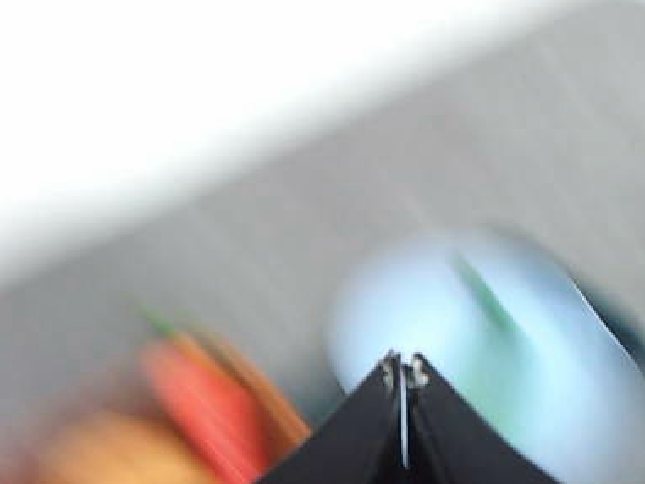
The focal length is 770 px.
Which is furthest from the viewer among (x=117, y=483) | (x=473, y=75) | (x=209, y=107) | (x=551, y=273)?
(x=473, y=75)

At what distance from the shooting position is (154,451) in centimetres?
52.4

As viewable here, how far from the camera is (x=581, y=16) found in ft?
3.308

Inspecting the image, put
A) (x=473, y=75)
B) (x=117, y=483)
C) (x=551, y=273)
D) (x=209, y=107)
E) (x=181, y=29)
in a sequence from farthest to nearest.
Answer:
(x=473, y=75) → (x=209, y=107) → (x=181, y=29) → (x=551, y=273) → (x=117, y=483)

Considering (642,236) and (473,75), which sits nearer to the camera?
(642,236)

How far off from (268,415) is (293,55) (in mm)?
469

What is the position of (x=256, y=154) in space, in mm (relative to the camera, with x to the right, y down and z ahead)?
(-74, -99, 885)

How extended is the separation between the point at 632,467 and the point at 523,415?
0.084 m

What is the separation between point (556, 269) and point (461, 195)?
0.141 m

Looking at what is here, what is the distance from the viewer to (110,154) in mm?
805

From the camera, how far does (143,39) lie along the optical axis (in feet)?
2.504

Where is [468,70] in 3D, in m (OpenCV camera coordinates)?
(0.183, -0.217, 0.951)

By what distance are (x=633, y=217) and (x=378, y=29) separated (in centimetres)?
38.8

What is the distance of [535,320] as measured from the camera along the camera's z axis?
63.9cm

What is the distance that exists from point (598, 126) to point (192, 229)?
0.455 meters

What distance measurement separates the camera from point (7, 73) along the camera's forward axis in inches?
27.90

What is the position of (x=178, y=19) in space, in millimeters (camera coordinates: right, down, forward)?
(-140, -220, 773)

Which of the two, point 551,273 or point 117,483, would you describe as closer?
point 117,483

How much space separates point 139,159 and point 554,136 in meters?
0.446

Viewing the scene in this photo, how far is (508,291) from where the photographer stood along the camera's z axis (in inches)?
26.30

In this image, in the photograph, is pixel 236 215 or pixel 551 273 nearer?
pixel 551 273

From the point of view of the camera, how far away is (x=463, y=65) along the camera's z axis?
0.963 meters

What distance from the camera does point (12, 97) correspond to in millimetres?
720
